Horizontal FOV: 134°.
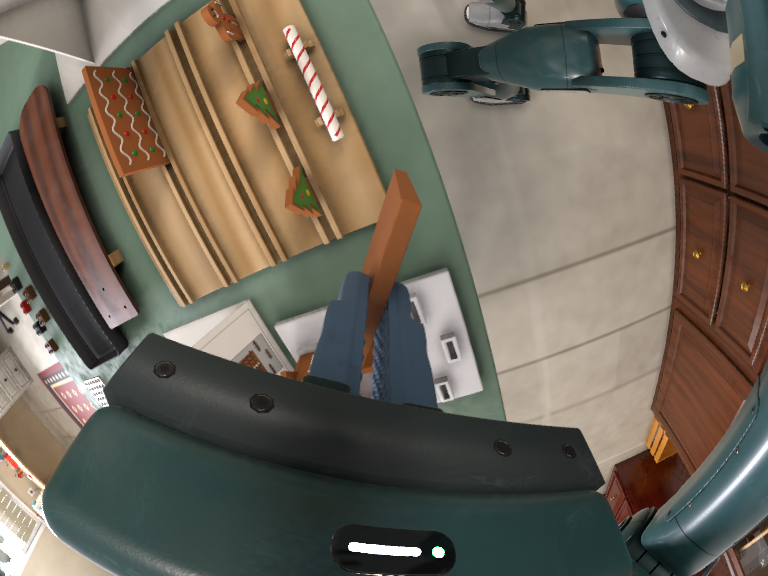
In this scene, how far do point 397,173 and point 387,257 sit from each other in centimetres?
7.0

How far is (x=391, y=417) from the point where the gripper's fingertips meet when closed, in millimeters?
93

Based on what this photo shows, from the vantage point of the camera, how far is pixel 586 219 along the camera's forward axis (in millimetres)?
1033

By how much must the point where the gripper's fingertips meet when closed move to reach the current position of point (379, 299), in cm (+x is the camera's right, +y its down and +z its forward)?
(0.3, 0.1, -2.1)

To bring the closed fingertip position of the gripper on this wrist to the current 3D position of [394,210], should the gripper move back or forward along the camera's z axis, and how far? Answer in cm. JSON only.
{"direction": "back", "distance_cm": 2.9}

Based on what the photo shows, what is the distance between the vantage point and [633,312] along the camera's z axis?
120.1 centimetres

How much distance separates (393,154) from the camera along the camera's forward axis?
0.318 metres

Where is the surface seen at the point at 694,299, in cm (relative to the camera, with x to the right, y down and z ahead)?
(133.1, 4.9, 96.3)

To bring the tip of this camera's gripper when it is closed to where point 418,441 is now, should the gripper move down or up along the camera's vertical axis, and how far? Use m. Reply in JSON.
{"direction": "down", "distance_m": 0.026}

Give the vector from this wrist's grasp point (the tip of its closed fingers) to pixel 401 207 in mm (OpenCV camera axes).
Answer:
(11, -32, -39)

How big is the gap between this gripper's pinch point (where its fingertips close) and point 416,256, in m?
0.223

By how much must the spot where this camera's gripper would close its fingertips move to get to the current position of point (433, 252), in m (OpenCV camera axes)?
(0.061, -0.043, 0.213)

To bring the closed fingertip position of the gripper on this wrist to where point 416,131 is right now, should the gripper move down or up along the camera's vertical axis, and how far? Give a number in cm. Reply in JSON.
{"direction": "up", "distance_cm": 16.2}

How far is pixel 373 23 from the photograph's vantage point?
25.4cm

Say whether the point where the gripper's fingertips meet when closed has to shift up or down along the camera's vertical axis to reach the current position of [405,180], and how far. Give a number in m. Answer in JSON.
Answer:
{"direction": "up", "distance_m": 0.056}

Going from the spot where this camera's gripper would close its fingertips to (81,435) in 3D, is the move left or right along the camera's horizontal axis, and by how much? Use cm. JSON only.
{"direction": "left", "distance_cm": 4.4}

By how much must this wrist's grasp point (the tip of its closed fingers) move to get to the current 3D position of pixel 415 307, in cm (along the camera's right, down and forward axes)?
(4.2, 1.9, 23.0)

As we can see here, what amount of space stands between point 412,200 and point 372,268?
0.138 feet

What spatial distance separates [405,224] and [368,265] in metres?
0.061

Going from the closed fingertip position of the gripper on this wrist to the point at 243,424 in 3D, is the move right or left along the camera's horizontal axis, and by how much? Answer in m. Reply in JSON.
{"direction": "left", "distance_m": 0.019}
